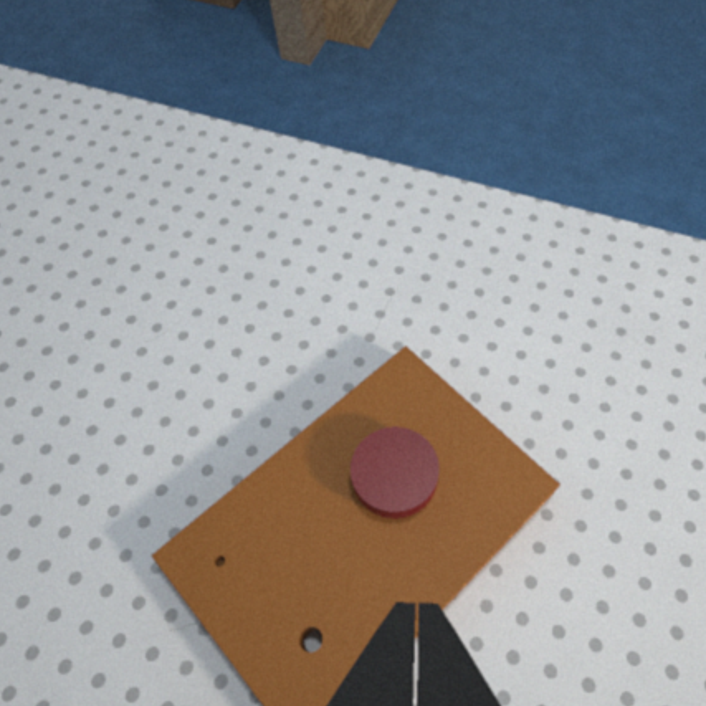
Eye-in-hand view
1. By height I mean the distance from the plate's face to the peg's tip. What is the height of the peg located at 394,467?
1.4 cm
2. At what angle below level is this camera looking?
59°
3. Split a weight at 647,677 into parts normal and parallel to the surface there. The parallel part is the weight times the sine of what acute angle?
0°
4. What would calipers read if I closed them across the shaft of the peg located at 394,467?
4.4 cm
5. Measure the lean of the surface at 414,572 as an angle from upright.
90°
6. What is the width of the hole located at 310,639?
1.1 cm
